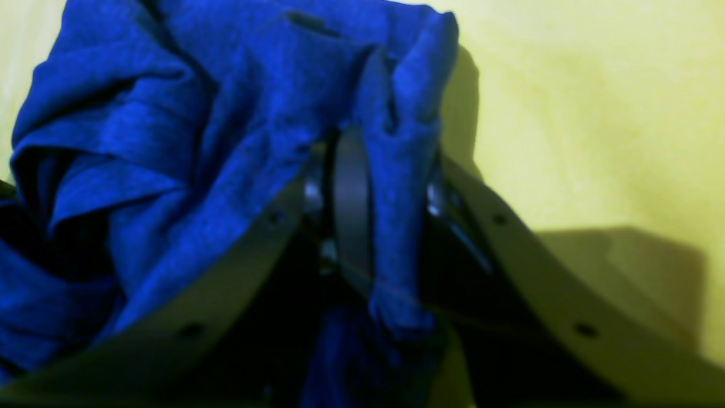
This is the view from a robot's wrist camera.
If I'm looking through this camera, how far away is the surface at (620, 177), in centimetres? Close to 9.4 centimetres.
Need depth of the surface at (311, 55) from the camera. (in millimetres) Maybe 114 millimetres.
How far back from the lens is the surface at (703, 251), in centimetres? 8.6 centimetres, roughly.
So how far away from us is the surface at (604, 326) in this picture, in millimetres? That's 58 millimetres.
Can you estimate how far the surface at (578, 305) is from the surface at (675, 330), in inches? Roughly 2.0 inches in a straight line.
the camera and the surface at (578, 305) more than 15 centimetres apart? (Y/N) N
